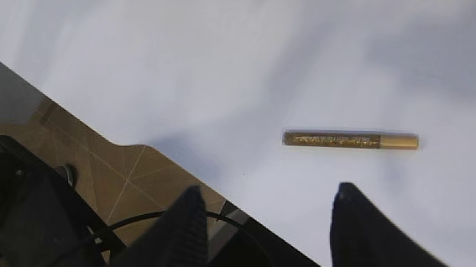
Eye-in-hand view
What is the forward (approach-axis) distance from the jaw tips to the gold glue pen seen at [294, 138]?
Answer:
10.5 inches
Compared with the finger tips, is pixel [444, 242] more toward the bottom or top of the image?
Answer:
Bottom
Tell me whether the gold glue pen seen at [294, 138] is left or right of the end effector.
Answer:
Right
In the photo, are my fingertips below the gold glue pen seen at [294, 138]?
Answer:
Yes
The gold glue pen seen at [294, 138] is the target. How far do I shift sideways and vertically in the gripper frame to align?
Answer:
1.3 inches right; 5.0 inches down
